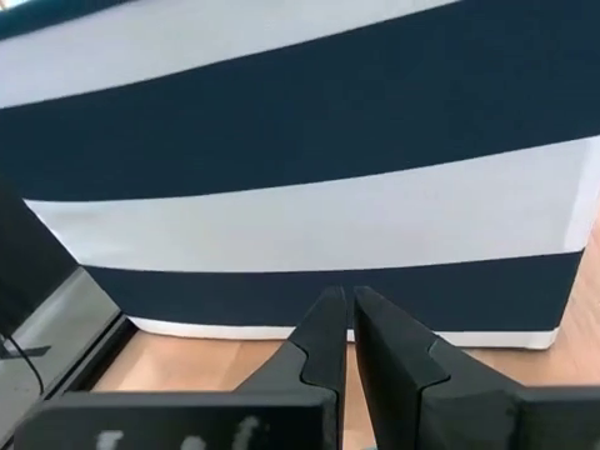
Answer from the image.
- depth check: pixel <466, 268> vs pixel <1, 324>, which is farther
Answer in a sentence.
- Of pixel <466, 268> and pixel <1, 324>, the more remote from the camera is pixel <1, 324>.
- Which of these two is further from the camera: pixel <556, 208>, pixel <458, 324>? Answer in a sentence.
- From the camera's viewpoint, the farther of pixel <556, 208> and pixel <458, 324> is pixel <458, 324>.
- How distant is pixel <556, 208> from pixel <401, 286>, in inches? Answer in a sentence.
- Pixel <401, 286> and pixel <556, 208> sit about 3.6 inches from each other.
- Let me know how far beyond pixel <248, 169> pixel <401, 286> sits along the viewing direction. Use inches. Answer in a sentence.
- The difference in camera distance, pixel <401, 286> minus pixel <248, 169>, is 1.3 inches.
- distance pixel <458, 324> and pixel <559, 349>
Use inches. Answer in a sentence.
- The distance separating pixel <458, 324> and pixel <559, 349> is roughly 2.9 inches.
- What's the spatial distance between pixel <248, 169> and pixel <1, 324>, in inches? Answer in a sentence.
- Between pixel <248, 169> and pixel <1, 324>, the distance is 76.6 inches.
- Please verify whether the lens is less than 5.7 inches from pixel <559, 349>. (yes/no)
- no
